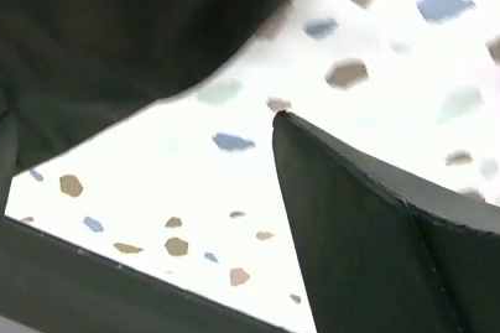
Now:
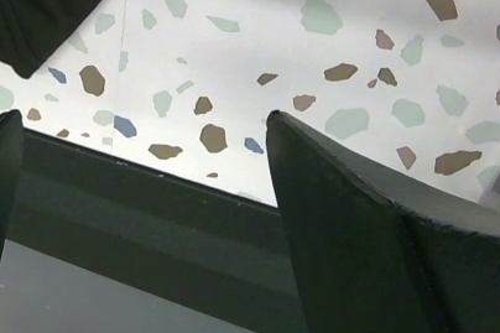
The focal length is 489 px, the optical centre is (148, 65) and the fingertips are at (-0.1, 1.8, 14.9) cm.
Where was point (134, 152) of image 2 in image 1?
[97, 244]
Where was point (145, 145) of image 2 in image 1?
[110, 241]
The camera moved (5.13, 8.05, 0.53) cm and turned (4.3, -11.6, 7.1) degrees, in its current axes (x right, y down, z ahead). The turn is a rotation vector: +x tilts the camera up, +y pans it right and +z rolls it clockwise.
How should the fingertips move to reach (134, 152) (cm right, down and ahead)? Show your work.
In image 1: (97, 244)
Lens distortion: small
With the camera's turn undone = (97, 244) rotated by (-4.3, 11.6, -7.1) degrees = (222, 287)
Parallax in y = 287 - 152 = 135 px
Pixels from centre = 287 - 65 = 222 px
Depth = (focal length * move down - pixels from centre * move ahead) / parallax = (489 * 8.05 - 222 * 0.53) / 135 = (3936.45 - 117.66) / 135 = 3818.79 / 135 = 28.3 cm
Right of the camera = (x - centre x) * depth / focal length = (134 - 148) * 28.3 / 489 = -0.8 cm
Down from the camera = (y - centre y) * depth / focal length = (152 - 65) * 28.3 / 489 = 5.0 cm
From the fingertips = (right, down, depth) - fingertips = (-0.8, 5.0, 28.3) - (-0.1, 1.8, 14.9) = (-0.7, 3.2, 13.4) cm
Between the fingers? no
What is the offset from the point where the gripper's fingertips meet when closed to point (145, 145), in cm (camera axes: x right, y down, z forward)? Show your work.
In image 1: (110, 241)
Lens distortion: small
With the camera's turn undone = (110, 241) rotated by (-4.3, 11.6, -7.1) degrees = (235, 283)
Parallax in y = 283 - 145 = 138 px
Pixels from centre = 283 - 65 = 218 px
Depth = (focal length * move down - pixels from centre * move ahead) / parallax = (489 * 8.05 - 218 * 0.53) / 138 = (3936.45 - 115.54) / 138 = 3820.91 / 138 = 27.7 cm
Right of the camera = (x - centre x) * depth / focal length = (145 - 148) * 27.7 / 489 = -0.2 cm
Down from the camera = (y - centre y) * depth / focal length = (145 - 65) * 27.7 / 489 = 4.5 cm
From the fingertips = (right, down, depth) - fingertips = (-0.2, 4.5, 27.7) - (-0.1, 1.8, 14.9) = (-0.1, 2.7, 12.8) cm
Between the fingers? no
